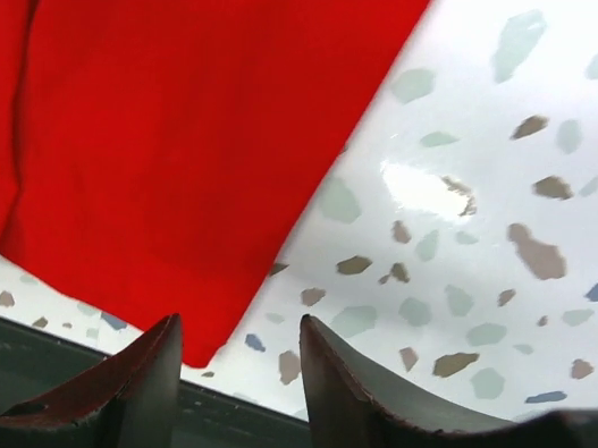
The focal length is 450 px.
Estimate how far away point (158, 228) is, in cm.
18.9
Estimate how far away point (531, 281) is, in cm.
17.6
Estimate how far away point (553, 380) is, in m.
0.197
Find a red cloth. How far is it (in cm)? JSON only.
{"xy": [187, 120], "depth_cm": 16.5}
